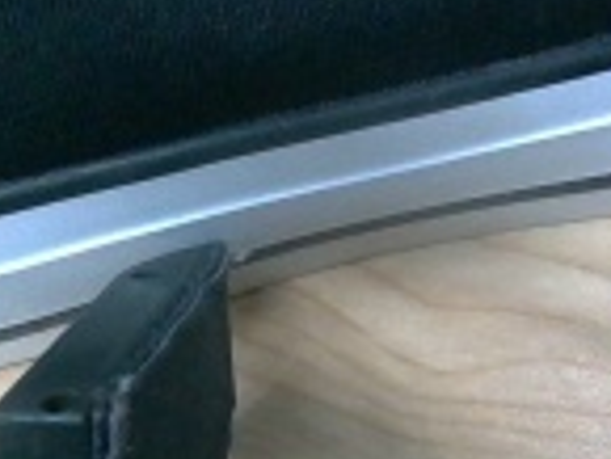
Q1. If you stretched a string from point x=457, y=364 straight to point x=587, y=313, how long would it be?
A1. I get 1.8 cm.

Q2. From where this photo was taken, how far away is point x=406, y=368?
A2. It's about 11.1 cm away.

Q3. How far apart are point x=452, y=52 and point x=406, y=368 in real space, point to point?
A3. Around 4.0 cm, point to point.

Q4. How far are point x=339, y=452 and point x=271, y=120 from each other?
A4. 4.0 cm

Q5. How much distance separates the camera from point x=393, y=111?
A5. Close to 9.3 cm.

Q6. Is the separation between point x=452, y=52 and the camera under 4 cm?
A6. no

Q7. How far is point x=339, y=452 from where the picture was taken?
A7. 10.7 cm or so.

